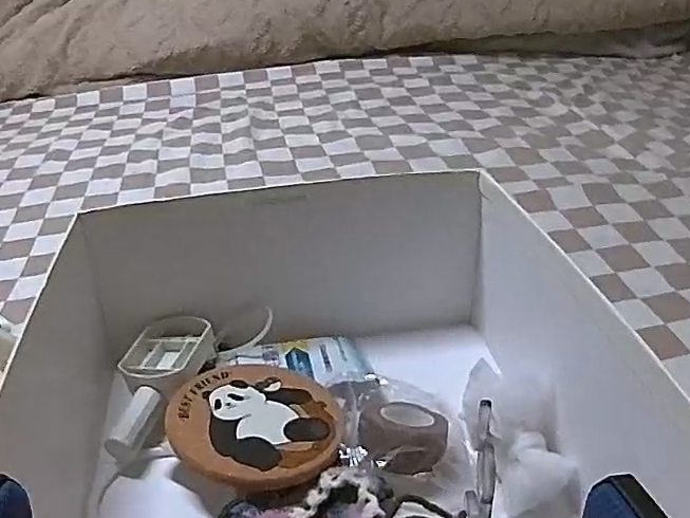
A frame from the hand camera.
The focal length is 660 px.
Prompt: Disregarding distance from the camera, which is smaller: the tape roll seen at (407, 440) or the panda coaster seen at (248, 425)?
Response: The tape roll.

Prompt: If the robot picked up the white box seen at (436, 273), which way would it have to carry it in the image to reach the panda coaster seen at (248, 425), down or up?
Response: Down.

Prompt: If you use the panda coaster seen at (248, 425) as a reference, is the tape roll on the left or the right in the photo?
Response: Right.

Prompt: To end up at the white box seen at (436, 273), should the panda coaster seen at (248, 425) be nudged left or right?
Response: Right.

